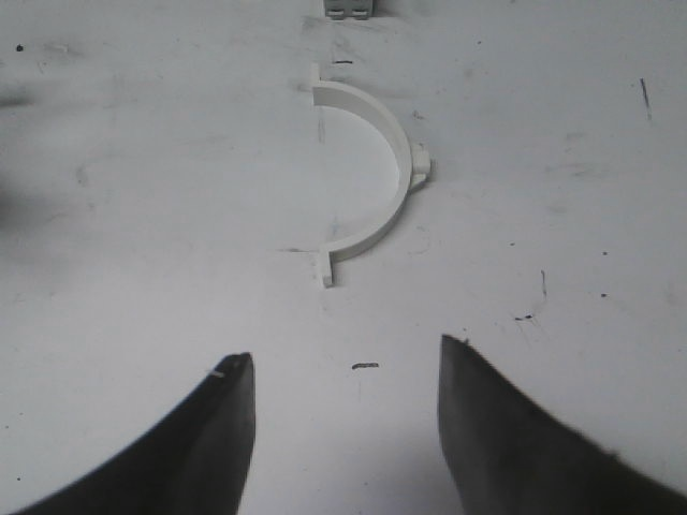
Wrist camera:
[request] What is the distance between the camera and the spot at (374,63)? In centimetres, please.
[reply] 38.2 cm.
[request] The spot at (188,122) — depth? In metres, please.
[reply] 0.363 m.
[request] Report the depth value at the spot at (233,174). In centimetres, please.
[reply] 35.0 cm.
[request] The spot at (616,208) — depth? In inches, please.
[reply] 13.4 in.
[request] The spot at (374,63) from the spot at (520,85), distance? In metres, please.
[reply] 0.104 m.
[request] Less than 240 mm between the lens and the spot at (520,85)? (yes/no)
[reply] No.
